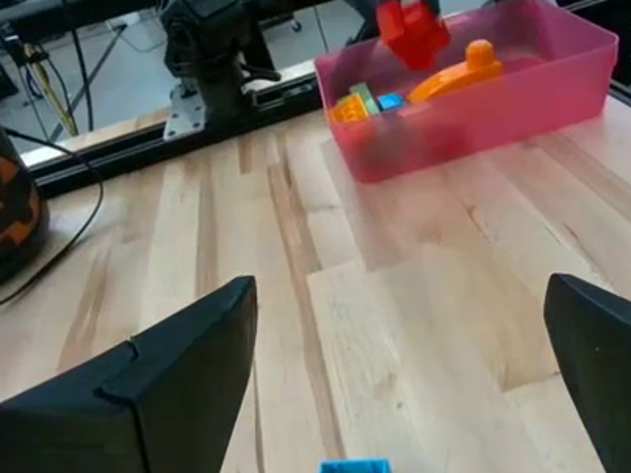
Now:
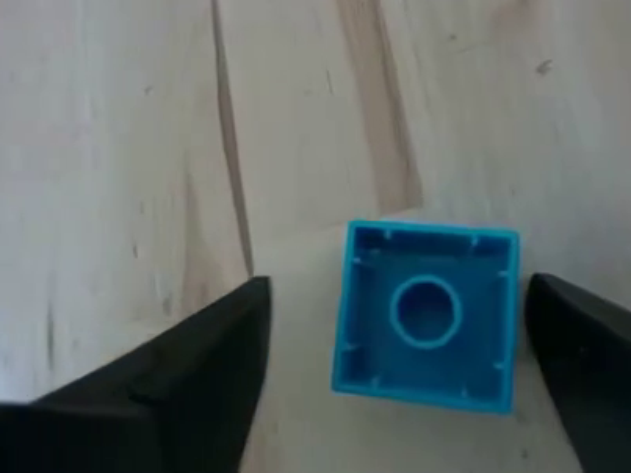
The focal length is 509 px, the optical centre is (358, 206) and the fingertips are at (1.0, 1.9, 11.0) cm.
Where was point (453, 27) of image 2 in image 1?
[362, 392]
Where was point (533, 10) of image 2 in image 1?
[394, 382]
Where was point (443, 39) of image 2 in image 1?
[357, 398]
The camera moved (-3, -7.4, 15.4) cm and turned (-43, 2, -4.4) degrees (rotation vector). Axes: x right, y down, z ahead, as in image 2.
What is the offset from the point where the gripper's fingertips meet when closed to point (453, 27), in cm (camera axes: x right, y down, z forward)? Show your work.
In image 1: (362, 392)
Lens distortion: small
With the camera's turn undone = (362, 392) rotated by (43, -2, 4.4) degrees = (344, -10)
Parallax in x = 344 − 453 = -109 px
Pixels from centre = 344 − 358 = -14 px
Depth = (focal length × move right − pixels from centre × move ahead) ÷ parallax = (509 × (-3) − (-14) × 15.4) ÷ (-109) = (-1527 − (-215.6)) ÷ (-109) = -1311.4 ÷ (-109) = 12.0 cm
Right of the camera = (x − centre x) × depth ÷ focal length = (453 − 358) × 12.0 ÷ 509 = 2.2 cm
Down from the camera = (y − centre y) × depth ÷ focal length = (27 − 206) × 12.0 ÷ 509 = -4.2 cm
Offset = (right, down, depth) − fingertips = (2.2, -4.2, 12.0) − (1.0, 1.9, 11.0) = (1.2, -6.1, 1.0) cm
Would closing now pinch that exact spot? no
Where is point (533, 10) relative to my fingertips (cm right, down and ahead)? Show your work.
In image 1: (394, 382)
Lens distortion: small
With the camera's turn undone = (394, 382) rotated by (43, -2, 4.4) degrees = (378, -18)
Parallax in x = 378 − 533 = -155 px
Pixels from centre = 378 − 358 = 20 px
Depth = (focal length × move right − pixels from centre × move ahead) ÷ parallax = (509 × (-3) − 20 × 15.4) ÷ (-155) = (-1527 − 308) ÷ (-155) = -1835 ÷ (-155) = 11.8 cm
Right of the camera = (x − centre x) × depth ÷ focal length = (533 − 358) × 11.8 ÷ 509 = 4.1 cm
Down from the camera = (y − centre y) × depth ÷ focal length = (10 − 206) × 11.8 ÷ 509 = -4.5 cm
Offset = (right, down, depth) − fingertips = (4.1, -4.5, 11.8) − (1.0, 1.9, 11.0) = (3.1, -6.4, 0.8) cm
Would closing now pinch that exact spot? no
